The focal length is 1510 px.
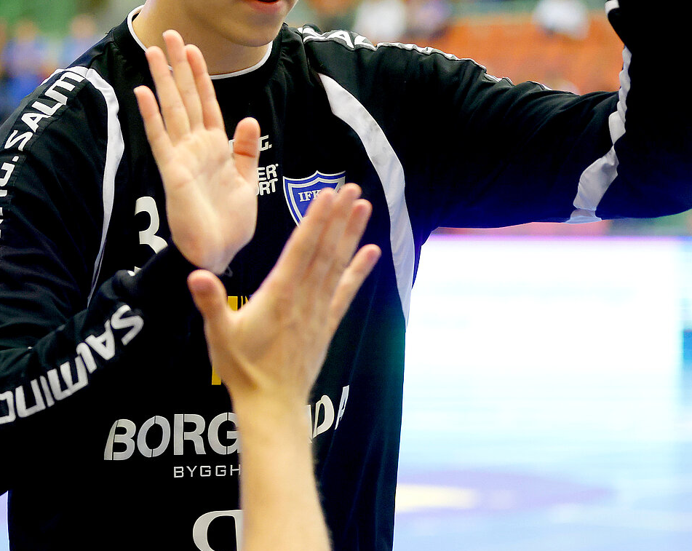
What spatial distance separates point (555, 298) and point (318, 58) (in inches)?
343

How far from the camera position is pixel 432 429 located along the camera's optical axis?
10044 mm

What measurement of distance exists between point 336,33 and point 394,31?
1610 centimetres

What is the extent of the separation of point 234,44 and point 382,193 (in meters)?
0.33

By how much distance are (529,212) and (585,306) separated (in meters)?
8.73

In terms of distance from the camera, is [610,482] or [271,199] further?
[610,482]

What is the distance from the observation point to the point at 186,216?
1856mm

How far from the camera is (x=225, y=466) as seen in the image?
224cm

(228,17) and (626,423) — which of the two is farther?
(626,423)

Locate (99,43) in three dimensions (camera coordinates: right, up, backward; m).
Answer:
(-0.41, 0.39, -2.49)

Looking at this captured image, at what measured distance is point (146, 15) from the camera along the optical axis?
241 centimetres

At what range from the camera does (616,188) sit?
232 centimetres

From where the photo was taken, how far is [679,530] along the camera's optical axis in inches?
293

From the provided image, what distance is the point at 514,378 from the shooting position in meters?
11.8

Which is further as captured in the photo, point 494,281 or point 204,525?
point 494,281

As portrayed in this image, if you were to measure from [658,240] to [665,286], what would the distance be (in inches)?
13.7

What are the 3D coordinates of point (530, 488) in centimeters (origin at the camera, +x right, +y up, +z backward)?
(100, -115, -842)

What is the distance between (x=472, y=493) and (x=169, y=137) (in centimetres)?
645

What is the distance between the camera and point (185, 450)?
2224mm

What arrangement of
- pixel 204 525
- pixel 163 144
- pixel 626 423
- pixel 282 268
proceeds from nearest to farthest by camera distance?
pixel 282 268, pixel 163 144, pixel 204 525, pixel 626 423

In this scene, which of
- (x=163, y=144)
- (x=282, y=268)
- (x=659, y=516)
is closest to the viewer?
(x=282, y=268)

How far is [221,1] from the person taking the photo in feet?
7.49

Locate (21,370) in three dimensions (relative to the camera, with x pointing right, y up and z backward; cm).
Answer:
(-42, -12, -195)
